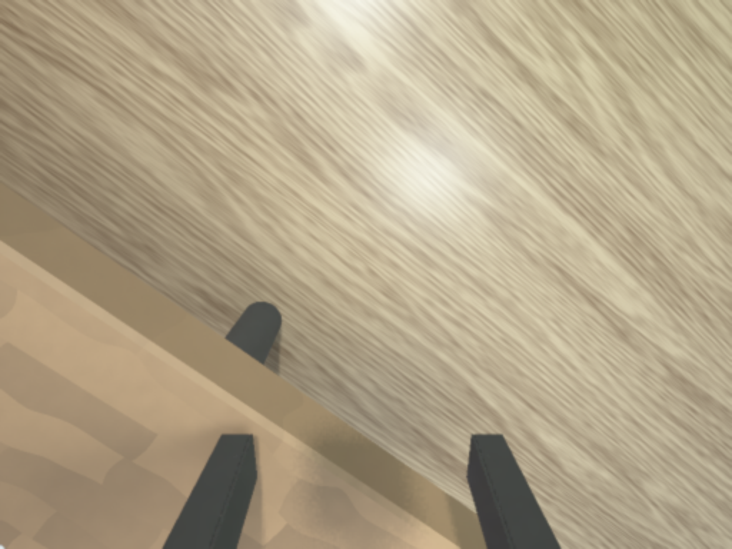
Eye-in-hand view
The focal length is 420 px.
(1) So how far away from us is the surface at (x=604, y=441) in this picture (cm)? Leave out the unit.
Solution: 108.0
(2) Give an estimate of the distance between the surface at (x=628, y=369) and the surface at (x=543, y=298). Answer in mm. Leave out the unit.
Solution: 292
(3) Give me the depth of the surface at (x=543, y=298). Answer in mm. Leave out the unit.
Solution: 972
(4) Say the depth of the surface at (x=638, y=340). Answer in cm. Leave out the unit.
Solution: 100.6
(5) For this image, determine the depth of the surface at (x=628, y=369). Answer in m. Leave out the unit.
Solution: 1.026
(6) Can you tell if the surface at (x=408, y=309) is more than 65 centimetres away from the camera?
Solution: Yes
